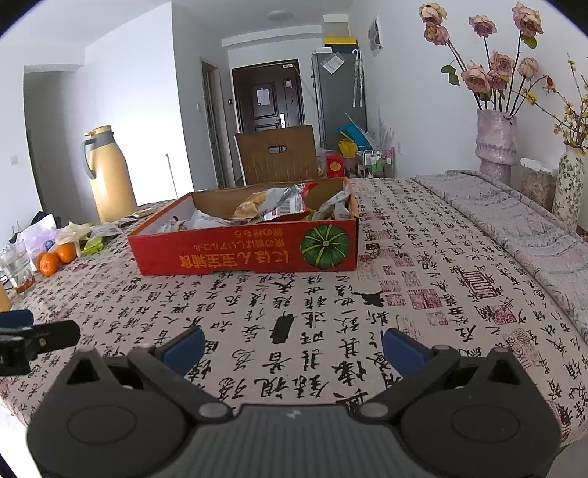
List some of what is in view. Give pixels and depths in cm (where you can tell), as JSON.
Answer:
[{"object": "shallow red cardboard box", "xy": [243, 254], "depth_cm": 33.9}, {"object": "yellow thermos jug", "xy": [108, 173], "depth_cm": 64.8}, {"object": "glass", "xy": [18, 268]}]

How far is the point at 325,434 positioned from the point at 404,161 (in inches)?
79.61

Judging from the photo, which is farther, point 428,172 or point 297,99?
point 297,99

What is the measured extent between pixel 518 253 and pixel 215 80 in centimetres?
445.8

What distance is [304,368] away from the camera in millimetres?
214

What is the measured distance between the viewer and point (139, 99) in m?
2.24

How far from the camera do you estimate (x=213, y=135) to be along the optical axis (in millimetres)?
3437

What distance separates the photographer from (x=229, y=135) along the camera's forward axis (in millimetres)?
3903

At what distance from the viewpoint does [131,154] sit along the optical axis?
254.5 centimetres

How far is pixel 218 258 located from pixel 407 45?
1.75 meters

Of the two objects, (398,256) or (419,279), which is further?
(398,256)

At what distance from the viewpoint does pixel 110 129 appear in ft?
2.08

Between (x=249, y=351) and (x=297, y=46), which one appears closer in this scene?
(x=249, y=351)

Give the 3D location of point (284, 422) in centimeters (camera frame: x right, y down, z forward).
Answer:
(-0.2, 3.3, 5.2)

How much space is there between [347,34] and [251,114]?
2261 mm

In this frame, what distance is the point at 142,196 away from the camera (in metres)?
2.81

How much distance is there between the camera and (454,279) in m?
0.29

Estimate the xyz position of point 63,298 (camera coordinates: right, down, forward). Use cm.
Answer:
(-40.3, 5.7, 34.5)
